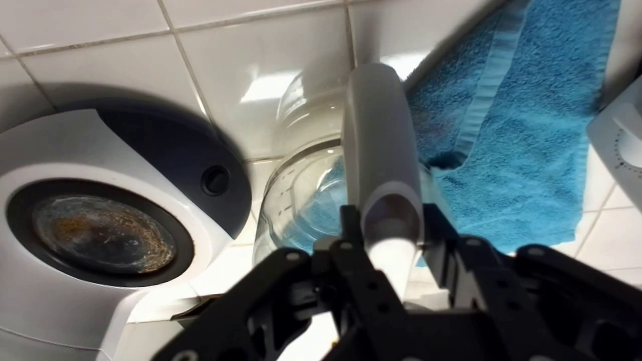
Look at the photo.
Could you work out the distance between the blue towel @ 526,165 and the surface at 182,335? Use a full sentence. The blue towel @ 526,165 and the surface at 182,335 sit about 29.5 cm from each other.
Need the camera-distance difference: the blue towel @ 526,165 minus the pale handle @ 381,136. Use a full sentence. Subtracting the depth of the pale handle @ 381,136 from that of the blue towel @ 526,165 gives 13.1 cm.
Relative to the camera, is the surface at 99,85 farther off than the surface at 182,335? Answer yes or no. yes
